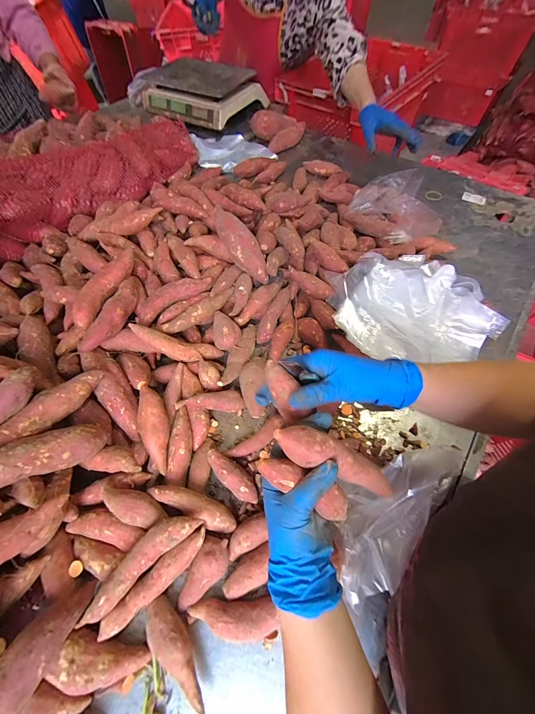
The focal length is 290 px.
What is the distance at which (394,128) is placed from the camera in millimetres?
677

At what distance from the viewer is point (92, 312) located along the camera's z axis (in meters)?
0.489

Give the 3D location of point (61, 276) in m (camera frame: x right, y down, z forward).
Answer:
(-0.410, -0.161, 0.573)

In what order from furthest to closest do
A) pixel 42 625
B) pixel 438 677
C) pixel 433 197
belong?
pixel 433 197, pixel 42 625, pixel 438 677

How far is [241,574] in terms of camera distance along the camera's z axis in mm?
382

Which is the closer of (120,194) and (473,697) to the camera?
(473,697)

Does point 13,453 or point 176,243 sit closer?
point 13,453

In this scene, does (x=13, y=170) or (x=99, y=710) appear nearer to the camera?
(x=99, y=710)

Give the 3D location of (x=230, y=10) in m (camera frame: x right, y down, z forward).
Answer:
(-0.114, -1.072, 0.890)

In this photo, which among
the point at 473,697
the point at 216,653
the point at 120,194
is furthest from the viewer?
the point at 120,194

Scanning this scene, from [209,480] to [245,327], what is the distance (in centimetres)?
29.1

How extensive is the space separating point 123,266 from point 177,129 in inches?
22.11

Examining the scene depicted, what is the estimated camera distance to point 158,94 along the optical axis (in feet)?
3.051

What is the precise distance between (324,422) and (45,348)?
484 mm

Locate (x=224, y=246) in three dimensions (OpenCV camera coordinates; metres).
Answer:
(-0.089, -0.230, 0.601)

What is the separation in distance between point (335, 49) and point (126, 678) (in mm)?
1312

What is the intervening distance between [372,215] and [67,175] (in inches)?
28.79

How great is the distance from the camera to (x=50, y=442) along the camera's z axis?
37.0cm

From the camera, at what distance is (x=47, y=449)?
0.366 m

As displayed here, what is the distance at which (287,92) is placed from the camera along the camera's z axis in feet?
3.420

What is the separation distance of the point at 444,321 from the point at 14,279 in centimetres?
85.5

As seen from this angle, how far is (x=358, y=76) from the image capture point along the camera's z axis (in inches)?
29.55

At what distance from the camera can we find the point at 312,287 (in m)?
0.573
